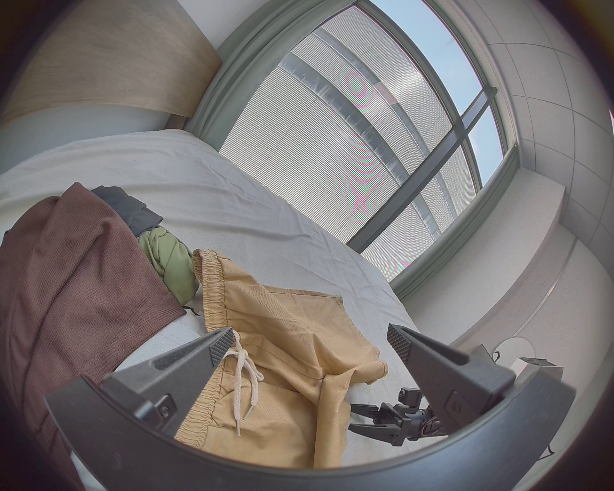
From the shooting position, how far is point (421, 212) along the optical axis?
4.592 feet

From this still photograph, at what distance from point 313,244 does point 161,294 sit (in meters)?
0.657

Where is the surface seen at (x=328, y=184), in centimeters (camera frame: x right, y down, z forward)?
(16.4, -47.3, 122.5)

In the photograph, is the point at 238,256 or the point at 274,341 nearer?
the point at 274,341

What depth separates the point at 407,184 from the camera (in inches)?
51.12

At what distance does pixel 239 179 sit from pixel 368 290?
882mm

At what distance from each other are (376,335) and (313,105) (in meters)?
1.332

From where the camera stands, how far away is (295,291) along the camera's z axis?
1.380 feet

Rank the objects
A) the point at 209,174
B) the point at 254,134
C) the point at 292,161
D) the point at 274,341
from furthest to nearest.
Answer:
1. the point at 292,161
2. the point at 254,134
3. the point at 209,174
4. the point at 274,341

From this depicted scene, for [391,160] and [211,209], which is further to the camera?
[391,160]

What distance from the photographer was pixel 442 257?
1588mm

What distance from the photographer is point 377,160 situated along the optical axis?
1.184 metres

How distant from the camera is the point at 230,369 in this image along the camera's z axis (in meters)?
0.168

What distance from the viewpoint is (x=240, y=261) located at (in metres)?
0.364

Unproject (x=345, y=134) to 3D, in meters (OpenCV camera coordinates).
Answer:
(0.275, -0.799, 1.041)

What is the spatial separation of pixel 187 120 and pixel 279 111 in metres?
0.575

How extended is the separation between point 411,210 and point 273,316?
5.224ft

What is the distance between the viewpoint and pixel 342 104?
92.0 centimetres

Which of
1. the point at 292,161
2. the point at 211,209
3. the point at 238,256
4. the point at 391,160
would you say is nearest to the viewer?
the point at 238,256

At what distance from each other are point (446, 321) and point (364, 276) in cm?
140.7

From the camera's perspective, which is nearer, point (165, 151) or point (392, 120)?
point (165, 151)

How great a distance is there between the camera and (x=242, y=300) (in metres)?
0.204

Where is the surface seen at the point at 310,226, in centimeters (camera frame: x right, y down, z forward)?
(2.5, -12.0, 101.6)
